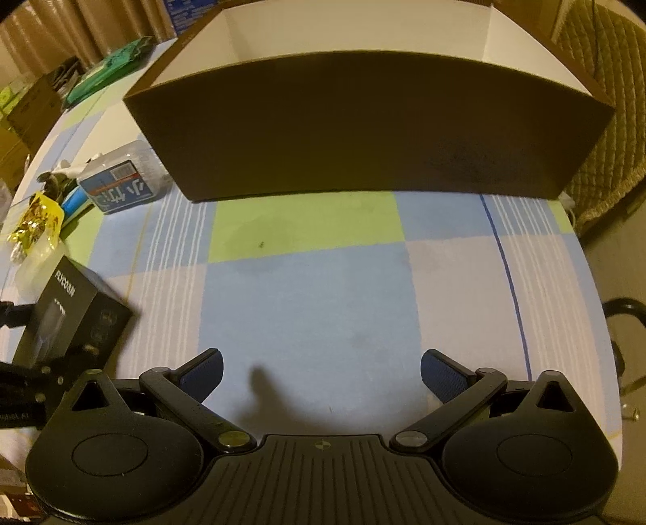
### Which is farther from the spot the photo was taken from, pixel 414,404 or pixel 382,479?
Pixel 414,404 is further away.

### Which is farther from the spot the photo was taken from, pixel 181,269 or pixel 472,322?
Pixel 181,269 is further away.

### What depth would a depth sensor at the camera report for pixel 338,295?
I'd estimate 0.196 m.

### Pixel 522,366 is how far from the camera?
0.161 m.

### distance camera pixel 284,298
Somewhere near 0.199 m.

